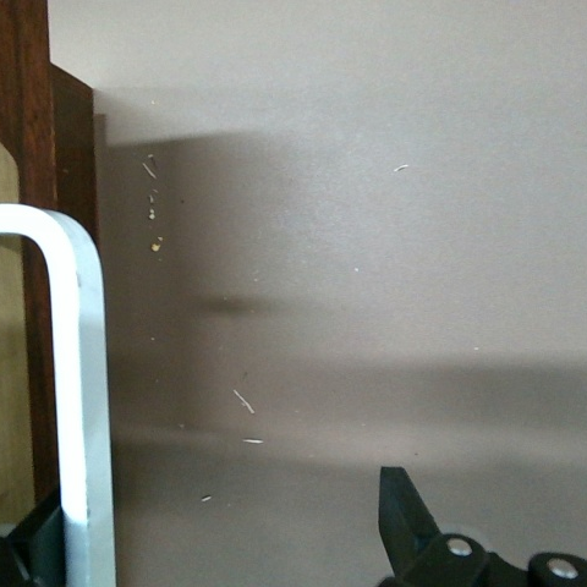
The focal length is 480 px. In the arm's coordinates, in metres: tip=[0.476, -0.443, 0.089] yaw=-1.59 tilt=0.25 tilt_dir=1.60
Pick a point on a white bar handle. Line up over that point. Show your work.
White bar handle: pixel (65, 243)
Spot straight below the gripper: (298, 394)
Gap right in the picture ~ -0.031 m
Gap up in the picture ~ 0.080 m
Picture right, in the arm's axes = (cos(yaw), sin(yaw)) = (cos(-1.59), sin(-1.59)) = (-0.019, -1.000)
Picture up, in the arm's axes = (-sin(yaw), cos(yaw)) = (1.000, -0.019)
Move = gap right * picture right + gap up * picture up = -0.031 * (-0.019, -1.000) + 0.080 * (1.000, -0.019) = (0.081, 0.029) m
New position = tip + move = (0.476, -0.443) + (0.081, 0.029) = (0.557, -0.414) m
Distance to move = sqrt(0.081**2 + 0.029**2) = 0.086 m
Already lined up (within 0.02 m)? 0.086 >= 0.02, so no
